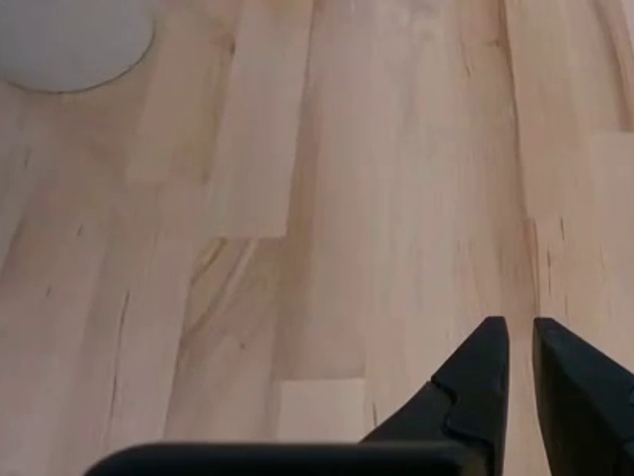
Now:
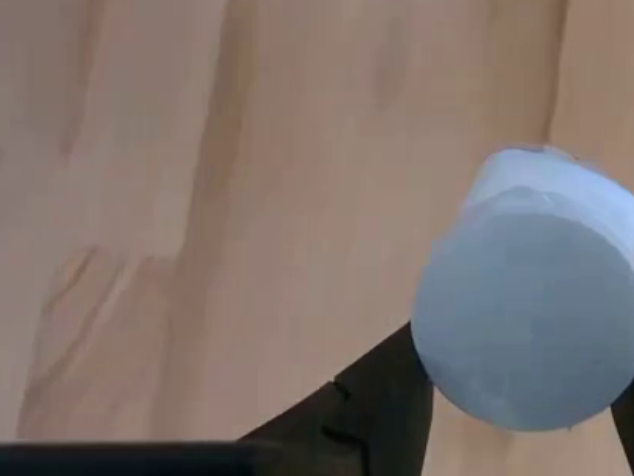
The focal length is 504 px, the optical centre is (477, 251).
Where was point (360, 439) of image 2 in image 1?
on the gripper
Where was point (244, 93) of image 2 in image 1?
[319, 135]
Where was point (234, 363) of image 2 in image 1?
[331, 301]
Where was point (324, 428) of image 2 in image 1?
on the gripper
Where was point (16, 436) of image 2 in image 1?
[173, 373]
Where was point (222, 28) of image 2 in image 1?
[301, 102]
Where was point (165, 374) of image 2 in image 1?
[281, 315]
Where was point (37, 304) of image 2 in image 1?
[186, 279]
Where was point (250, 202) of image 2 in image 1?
[330, 197]
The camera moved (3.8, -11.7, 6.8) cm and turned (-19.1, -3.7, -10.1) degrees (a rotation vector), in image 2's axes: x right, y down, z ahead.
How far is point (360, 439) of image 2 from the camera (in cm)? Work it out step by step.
Match in image 1: it moves with the camera, so can't triangulate
Depth by eye ≈ 5.8 cm
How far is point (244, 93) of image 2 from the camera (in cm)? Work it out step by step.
Match in image 1: (319, 135)
Lens distortion: small
Corrected for the turn = (319, 135) rotated by (19.1, 3.7, 10.1) degrees = (374, -88)
Disparity in y = -88 - 93 = -181 px
Pixels from centre = -88 - 251 = -339 px
Depth = (focal length × move down - pixels from centre × move ahead) / disparity = (504 × (-11.7) - (-339) × 6.8) / (-181) = (-5896.8 - (-2305.2)) / (-181) = -3591.6 / (-181) = 19.8 cm
